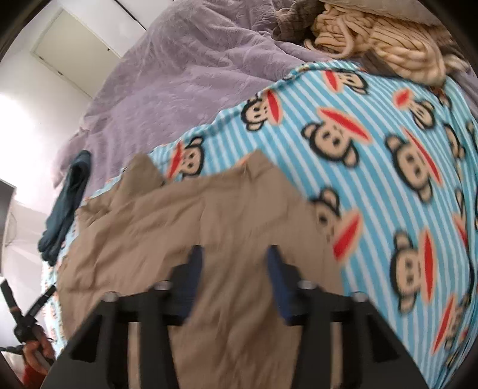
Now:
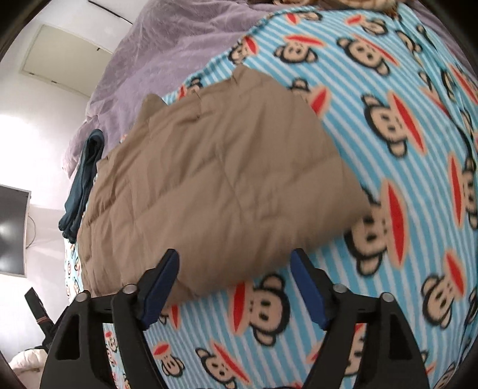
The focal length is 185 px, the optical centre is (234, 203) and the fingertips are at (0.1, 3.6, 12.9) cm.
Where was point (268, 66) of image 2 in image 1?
[292, 151]
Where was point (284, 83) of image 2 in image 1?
[309, 189]
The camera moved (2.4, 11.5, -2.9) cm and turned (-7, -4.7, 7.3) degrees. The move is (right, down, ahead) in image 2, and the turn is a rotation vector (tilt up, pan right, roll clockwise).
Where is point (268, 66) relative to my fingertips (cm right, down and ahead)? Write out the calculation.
Same point in image 1: (292, 151)
Lens distortion: too large to triangulate
Estimated depth ~ 22.3 cm
Right of the camera ~ 5.2 cm
Down from the camera ~ -21.0 cm
From the fingertips = (right, down, depth) - fingertips = (5.2, -21.0, 22.3) - (0.1, 3.6, 12.9) = (5.1, -24.6, 9.4) cm
If I closed now, would that point be between the fingertips? no
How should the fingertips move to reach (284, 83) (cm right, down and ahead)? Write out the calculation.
Same point in image 1: (309, 189)
Lens distortion: too large to triangulate
Estimated depth ~ 20.3 cm
Right of the camera ~ 6.7 cm
Down from the camera ~ -16.1 cm
From the fingertips = (right, down, depth) - fingertips = (6.7, -16.1, 20.3) - (0.1, 3.6, 12.9) = (6.6, -19.7, 7.4) cm
If I closed now, would that point be between the fingertips? no
